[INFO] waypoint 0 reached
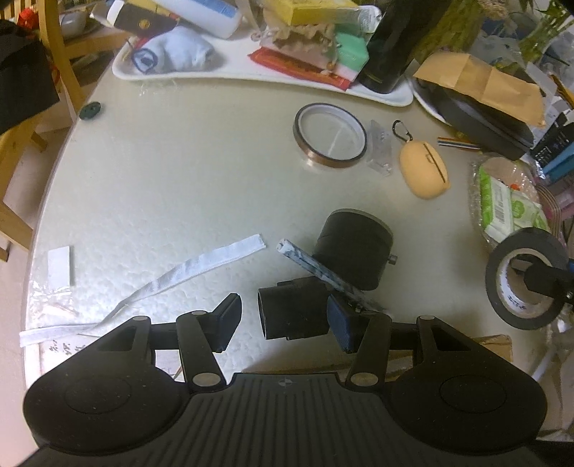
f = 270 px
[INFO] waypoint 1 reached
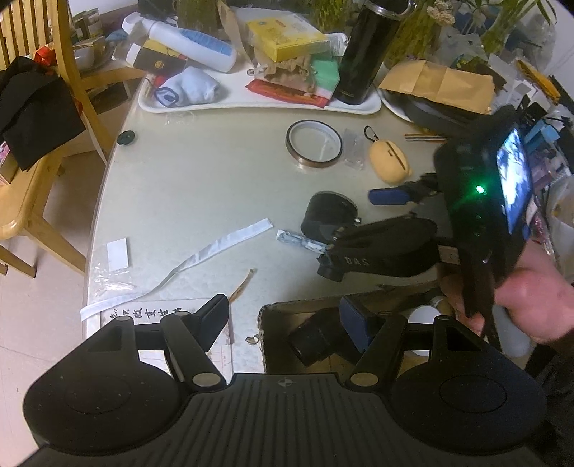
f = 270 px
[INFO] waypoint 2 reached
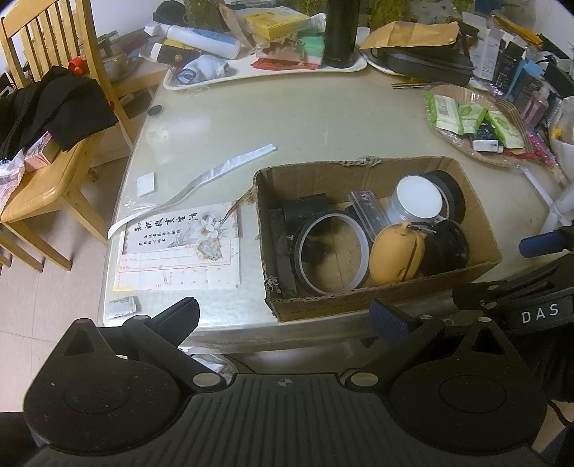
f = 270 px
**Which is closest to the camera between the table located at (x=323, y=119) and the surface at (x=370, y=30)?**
Closer: the table located at (x=323, y=119)

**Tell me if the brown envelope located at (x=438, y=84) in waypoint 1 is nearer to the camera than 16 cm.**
No.

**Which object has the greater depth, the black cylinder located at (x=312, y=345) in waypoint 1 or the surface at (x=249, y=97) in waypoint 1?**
the surface at (x=249, y=97) in waypoint 1

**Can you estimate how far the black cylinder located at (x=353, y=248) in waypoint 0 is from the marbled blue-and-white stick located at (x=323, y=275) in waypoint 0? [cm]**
Close to 2.9 cm.

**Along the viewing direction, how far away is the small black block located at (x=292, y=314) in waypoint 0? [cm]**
Looks like 17.3 cm.

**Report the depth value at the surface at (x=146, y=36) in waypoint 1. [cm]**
The camera is 31.3 cm from the surface at (x=146, y=36) in waypoint 1.

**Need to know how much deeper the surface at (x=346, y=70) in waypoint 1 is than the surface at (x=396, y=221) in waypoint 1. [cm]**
Approximately 19.2 cm.

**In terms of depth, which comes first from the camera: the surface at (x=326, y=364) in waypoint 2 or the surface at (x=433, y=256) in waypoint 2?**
The surface at (x=433, y=256) in waypoint 2 is closest.

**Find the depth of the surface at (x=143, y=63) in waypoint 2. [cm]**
About 70.4 cm.

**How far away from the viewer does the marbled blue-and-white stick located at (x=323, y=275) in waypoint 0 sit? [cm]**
I'd say 18.6 cm.

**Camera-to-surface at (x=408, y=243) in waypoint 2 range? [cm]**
That's 21.9 cm.

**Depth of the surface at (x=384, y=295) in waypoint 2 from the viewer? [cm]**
The depth is 22.0 cm.

